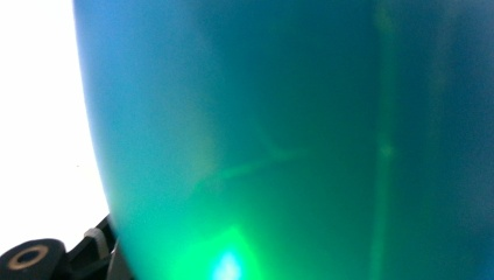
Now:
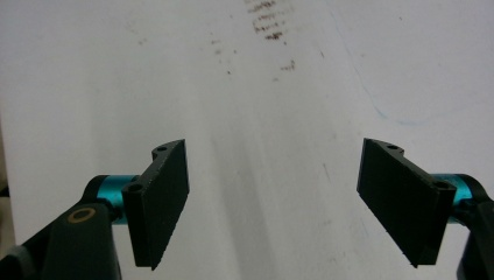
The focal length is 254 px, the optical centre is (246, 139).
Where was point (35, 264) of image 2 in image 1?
on the gripper
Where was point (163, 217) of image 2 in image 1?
on the gripper
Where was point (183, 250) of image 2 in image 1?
out of view
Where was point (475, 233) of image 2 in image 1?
on the gripper
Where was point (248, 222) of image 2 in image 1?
out of view
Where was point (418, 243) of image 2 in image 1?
on the gripper
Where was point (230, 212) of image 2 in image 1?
out of view
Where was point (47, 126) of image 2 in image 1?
out of view
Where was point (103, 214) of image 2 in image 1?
on the gripper
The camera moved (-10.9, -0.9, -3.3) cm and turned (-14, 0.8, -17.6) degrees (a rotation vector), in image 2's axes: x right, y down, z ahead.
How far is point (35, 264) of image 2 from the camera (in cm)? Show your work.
Match in image 1: it moves with the camera, so can't triangulate
Depth by eye: about 5.5 cm
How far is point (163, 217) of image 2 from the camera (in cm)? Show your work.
Match in image 1: it moves with the camera, so can't triangulate
Depth by eye: about 7.8 cm
